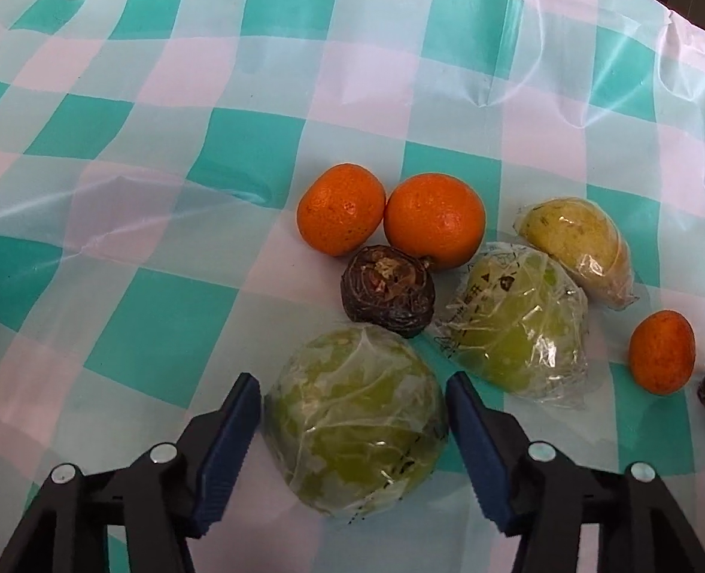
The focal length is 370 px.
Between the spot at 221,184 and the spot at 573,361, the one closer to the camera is the spot at 573,361.
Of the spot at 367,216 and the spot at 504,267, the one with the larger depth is the spot at 367,216.
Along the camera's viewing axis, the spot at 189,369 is 13.1 cm out.
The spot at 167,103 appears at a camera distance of 18.7 cm.
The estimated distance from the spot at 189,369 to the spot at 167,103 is 16.4 cm.
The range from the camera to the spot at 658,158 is 16.8 cm.
